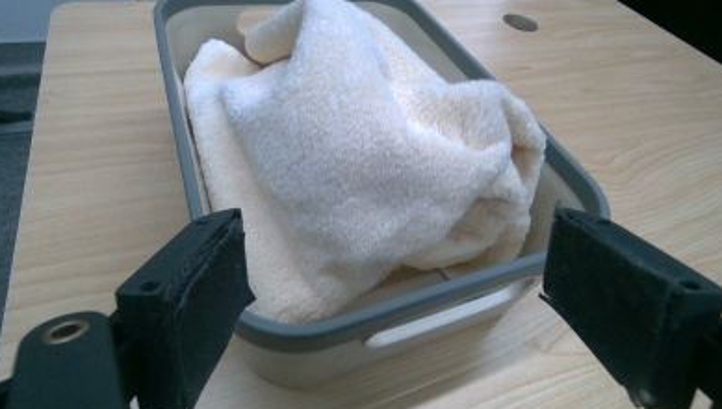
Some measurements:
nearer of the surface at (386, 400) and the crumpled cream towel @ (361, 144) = The crumpled cream towel @ (361, 144)
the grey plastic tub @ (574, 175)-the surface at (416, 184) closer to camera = The surface at (416, 184)
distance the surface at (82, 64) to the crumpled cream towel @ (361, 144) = 32.4 centimeters
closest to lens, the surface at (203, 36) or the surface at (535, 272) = The surface at (535, 272)
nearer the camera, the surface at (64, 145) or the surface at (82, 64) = The surface at (64, 145)
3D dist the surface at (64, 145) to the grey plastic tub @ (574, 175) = 33.7 centimeters
